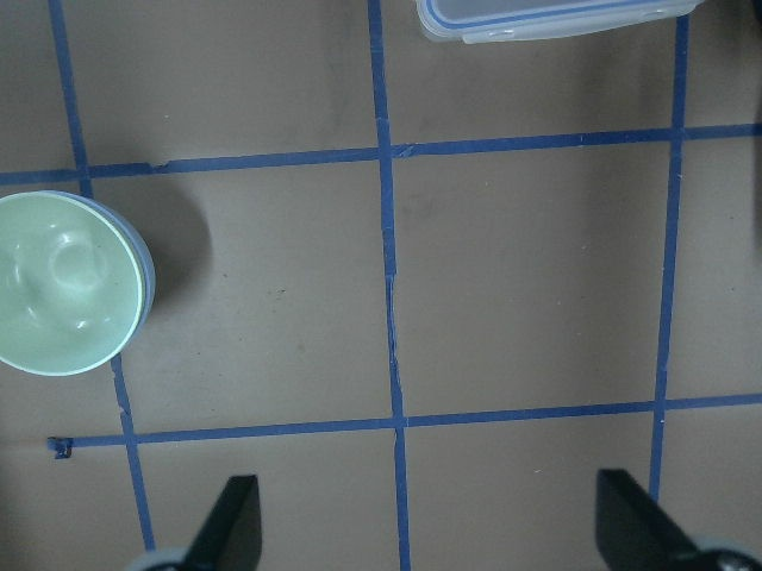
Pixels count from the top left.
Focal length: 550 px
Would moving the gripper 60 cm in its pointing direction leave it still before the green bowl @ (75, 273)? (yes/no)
no

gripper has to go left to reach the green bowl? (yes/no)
yes

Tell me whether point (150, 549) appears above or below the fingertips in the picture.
below

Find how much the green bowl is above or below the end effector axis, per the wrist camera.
up 3.5 cm

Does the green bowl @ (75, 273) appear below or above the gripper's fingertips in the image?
above

